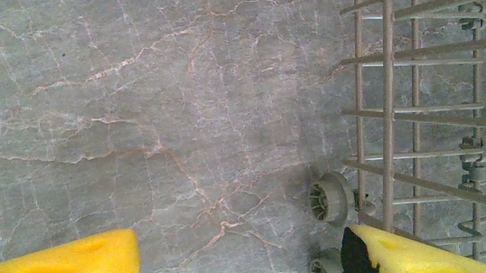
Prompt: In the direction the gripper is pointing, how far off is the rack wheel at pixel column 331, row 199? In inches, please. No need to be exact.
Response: 4 in.

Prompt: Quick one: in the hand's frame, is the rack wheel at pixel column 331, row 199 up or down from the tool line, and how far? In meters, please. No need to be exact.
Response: Go 0.07 m down.

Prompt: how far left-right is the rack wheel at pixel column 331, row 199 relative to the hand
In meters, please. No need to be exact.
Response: Looks like 0.06 m right.

